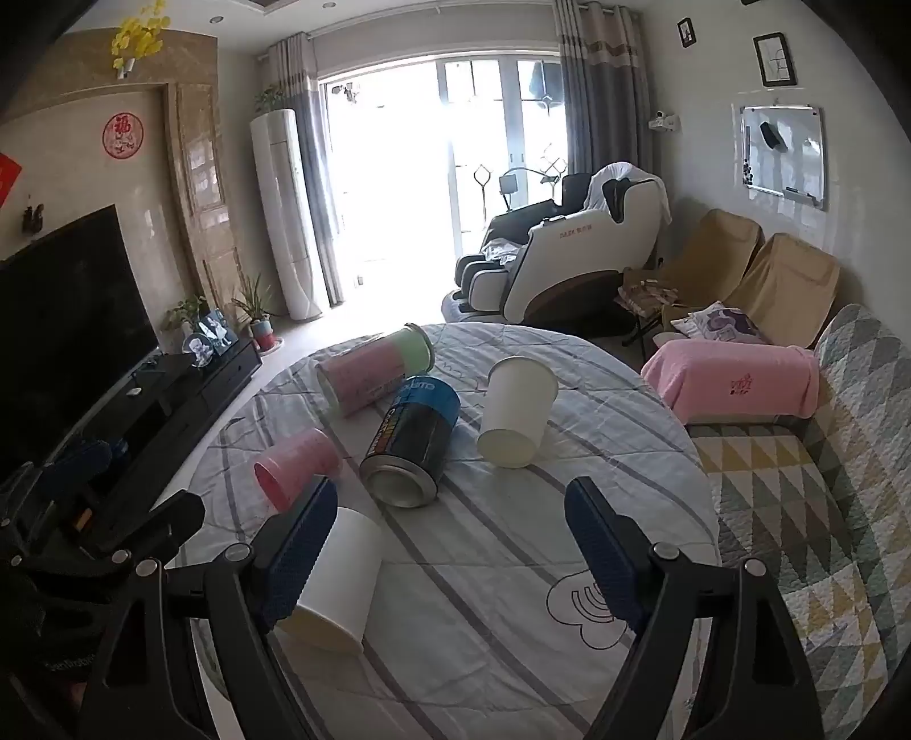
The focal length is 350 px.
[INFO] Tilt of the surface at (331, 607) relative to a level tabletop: 53 degrees
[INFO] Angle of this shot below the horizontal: 31 degrees
